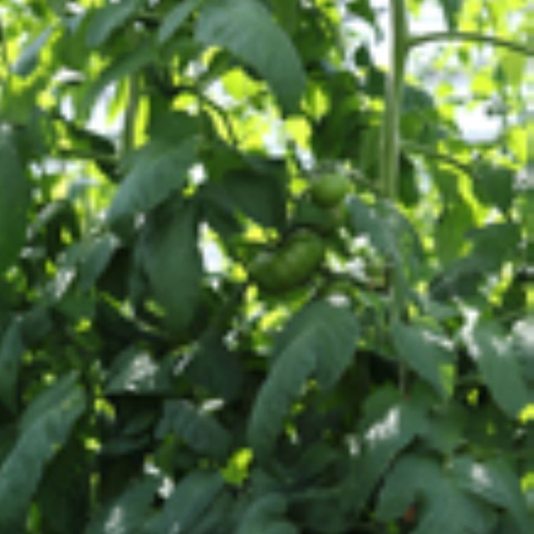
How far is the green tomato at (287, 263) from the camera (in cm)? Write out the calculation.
Edges: (256, 286), (323, 241)
Physical span ≈ 5.8 cm
Span in the image = √((323 − 256)² + (286 − 241)²) = 81 px
Focal length ≈ 3730 px
Depth = focal length × physical span ÷ span in the image = 3730 × 5.8 ÷ 81 = 267.1 cm
